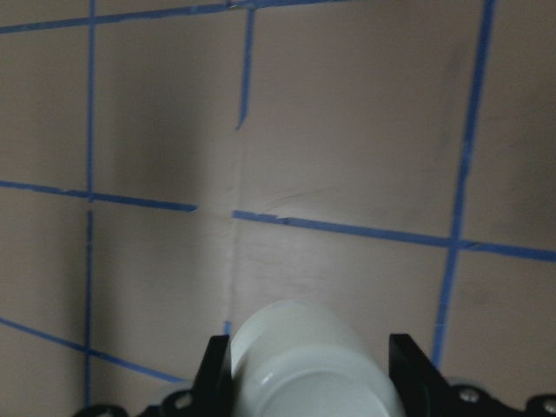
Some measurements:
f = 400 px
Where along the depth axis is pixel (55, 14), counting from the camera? 0.539 m
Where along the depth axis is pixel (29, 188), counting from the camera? 0.581 m
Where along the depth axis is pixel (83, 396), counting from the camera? 0.578 m
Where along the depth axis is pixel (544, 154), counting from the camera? 0.361 m
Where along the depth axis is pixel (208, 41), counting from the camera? 0.464 m
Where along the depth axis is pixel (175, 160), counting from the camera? 0.493 m
